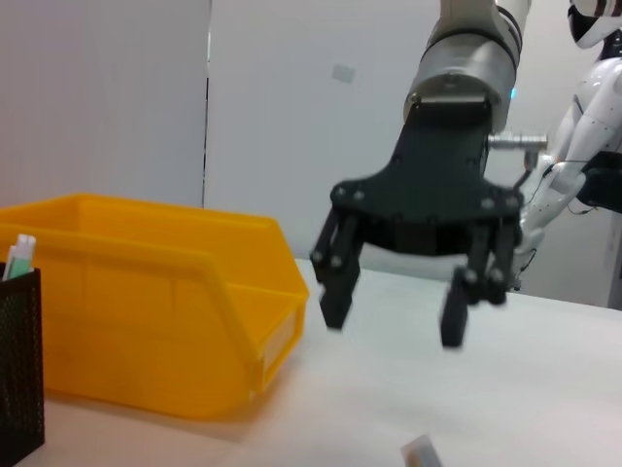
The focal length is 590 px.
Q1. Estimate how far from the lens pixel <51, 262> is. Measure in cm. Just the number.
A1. 39.0

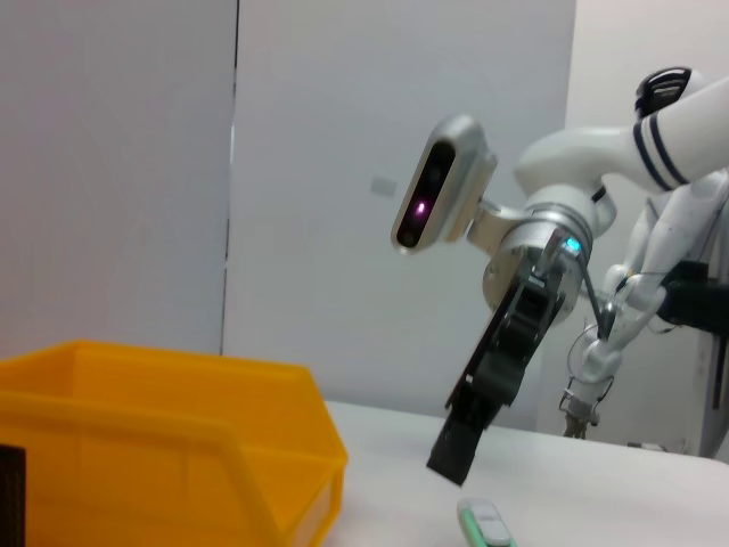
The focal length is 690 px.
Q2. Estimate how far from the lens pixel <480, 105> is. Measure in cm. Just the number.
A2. 80.9

